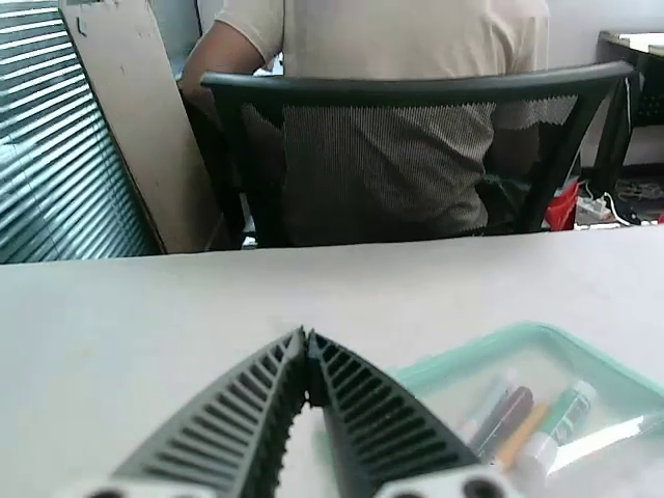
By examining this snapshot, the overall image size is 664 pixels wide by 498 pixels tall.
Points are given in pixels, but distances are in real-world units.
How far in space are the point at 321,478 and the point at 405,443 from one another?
222mm

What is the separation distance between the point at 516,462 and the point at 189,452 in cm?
27.1

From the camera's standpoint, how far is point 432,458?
84 mm

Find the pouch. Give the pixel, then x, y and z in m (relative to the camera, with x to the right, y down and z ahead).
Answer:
[540,406], at (0.149, 0.111, 0.323)

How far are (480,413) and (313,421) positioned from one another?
0.11 meters

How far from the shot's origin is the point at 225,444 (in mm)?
87

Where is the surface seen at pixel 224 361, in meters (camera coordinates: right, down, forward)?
(-0.073, 0.089, 0.358)

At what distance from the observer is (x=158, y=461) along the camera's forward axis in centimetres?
8.2

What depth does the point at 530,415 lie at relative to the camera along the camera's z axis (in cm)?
31.9

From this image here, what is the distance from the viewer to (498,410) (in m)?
0.32

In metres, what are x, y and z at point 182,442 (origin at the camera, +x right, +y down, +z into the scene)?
(-0.025, 0.036, 0.086)

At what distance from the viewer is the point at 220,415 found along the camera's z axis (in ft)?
0.30

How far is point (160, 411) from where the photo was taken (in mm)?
326

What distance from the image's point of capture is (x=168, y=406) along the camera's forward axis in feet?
1.08

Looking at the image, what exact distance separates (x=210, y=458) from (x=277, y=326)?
1.001ft
